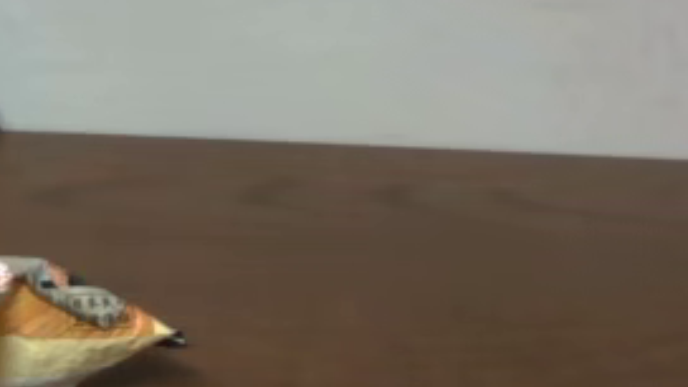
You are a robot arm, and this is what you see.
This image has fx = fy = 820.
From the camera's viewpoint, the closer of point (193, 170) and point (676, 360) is point (676, 360).
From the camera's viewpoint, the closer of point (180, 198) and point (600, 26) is point (180, 198).
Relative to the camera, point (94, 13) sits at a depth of 56 centimeters.
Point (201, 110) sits 60 centimeters from the camera.
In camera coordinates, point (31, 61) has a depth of 57 centimeters.
